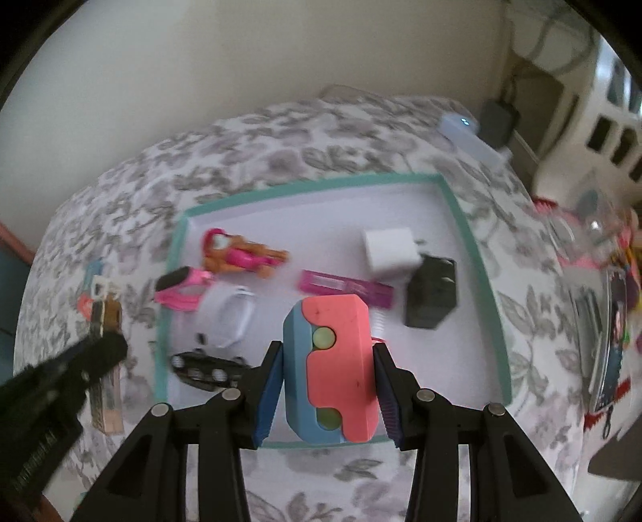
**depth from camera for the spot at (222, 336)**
Around 18.5 cm

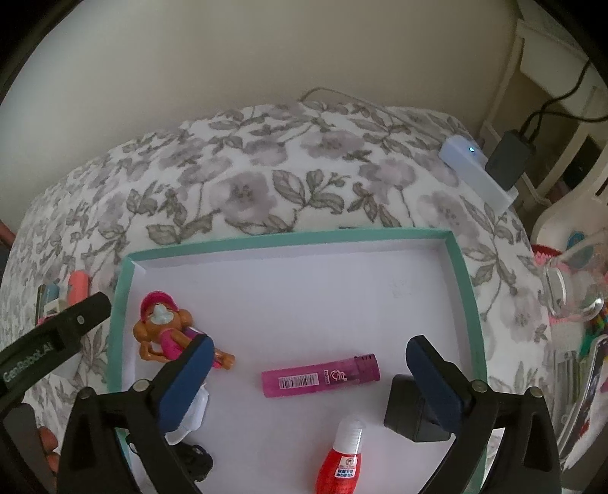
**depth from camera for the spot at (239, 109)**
Around 30.6 cm

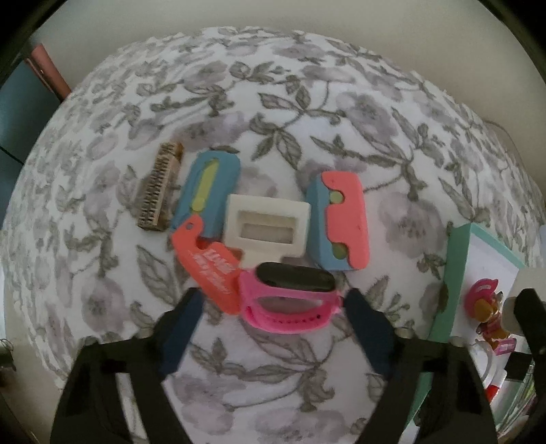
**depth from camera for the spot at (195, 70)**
Around 20.8 cm

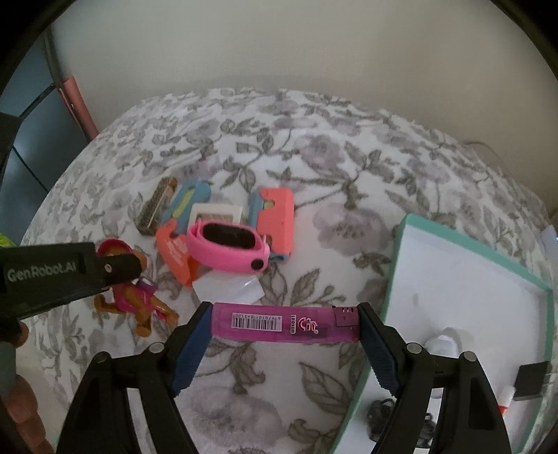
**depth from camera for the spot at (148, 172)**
Around 26.8 cm

